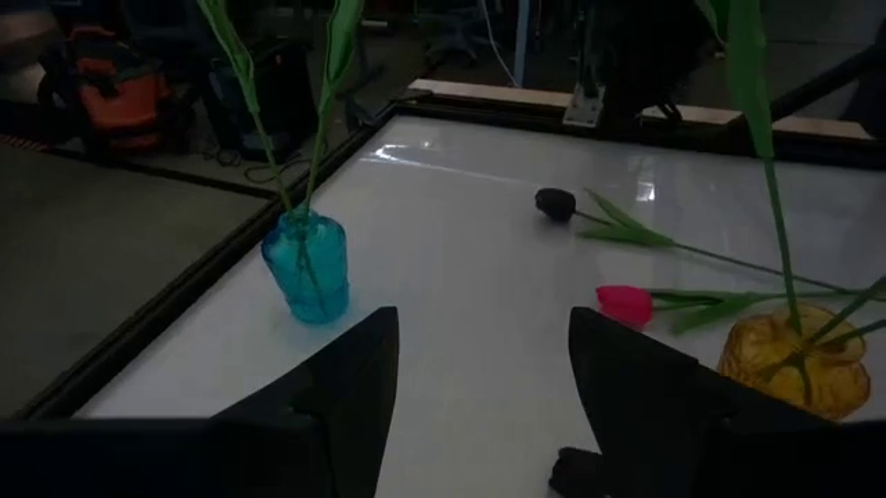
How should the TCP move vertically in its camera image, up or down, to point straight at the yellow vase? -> down
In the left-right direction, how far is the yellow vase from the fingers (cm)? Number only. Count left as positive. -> -18.2
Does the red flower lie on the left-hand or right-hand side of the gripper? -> right
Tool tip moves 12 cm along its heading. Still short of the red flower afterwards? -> yes
